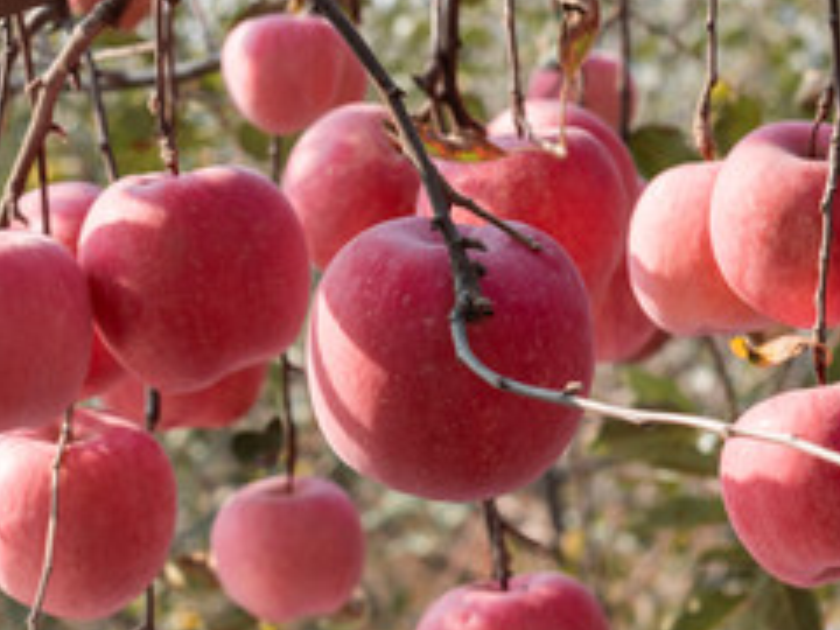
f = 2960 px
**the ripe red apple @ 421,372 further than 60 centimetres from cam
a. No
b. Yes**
b

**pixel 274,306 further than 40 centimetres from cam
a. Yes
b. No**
a

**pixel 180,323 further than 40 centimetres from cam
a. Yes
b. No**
a

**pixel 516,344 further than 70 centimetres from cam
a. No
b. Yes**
b

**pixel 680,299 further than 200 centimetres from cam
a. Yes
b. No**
b

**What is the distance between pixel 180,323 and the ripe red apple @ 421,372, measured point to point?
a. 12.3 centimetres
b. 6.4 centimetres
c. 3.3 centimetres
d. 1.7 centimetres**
a

